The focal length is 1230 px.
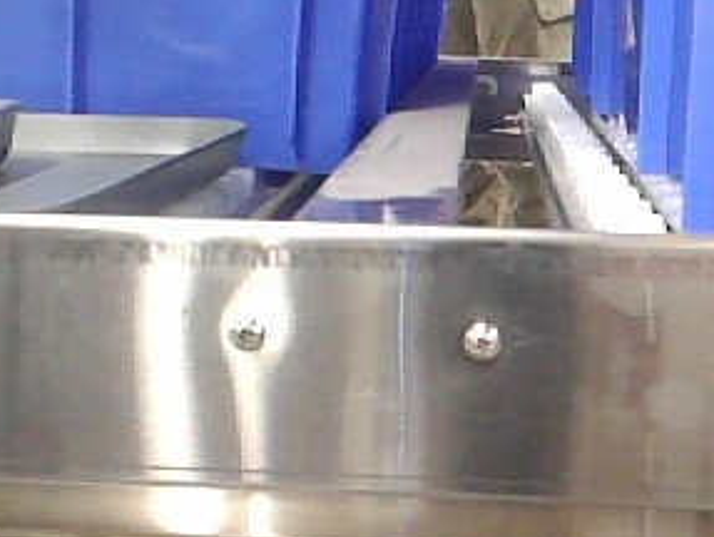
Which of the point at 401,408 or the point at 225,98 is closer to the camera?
the point at 401,408

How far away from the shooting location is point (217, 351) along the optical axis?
288 millimetres

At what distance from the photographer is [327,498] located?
11.57 inches

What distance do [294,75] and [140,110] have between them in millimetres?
70

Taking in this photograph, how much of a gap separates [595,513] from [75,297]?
130 millimetres

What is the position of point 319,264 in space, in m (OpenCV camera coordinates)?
(-0.008, -0.001, 0.281)

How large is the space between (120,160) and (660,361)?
299 mm

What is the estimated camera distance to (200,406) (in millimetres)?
292

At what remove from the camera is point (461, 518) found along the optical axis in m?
0.292

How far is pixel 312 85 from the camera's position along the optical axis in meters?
0.545

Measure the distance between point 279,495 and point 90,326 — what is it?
0.060m

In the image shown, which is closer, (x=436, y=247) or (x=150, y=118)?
(x=436, y=247)

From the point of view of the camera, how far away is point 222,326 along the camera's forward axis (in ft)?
0.941

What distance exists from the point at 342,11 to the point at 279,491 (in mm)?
293

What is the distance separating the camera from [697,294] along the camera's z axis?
0.884ft

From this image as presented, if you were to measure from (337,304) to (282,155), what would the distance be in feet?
0.898

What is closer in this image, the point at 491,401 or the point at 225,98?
the point at 491,401

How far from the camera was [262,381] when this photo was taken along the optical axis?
28.9cm

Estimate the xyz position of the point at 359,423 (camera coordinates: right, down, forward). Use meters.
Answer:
(0.001, 0.036, 0.289)

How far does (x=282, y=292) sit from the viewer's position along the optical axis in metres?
0.283

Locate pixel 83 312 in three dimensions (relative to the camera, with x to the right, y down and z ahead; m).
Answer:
(-0.063, 0.010, 0.288)
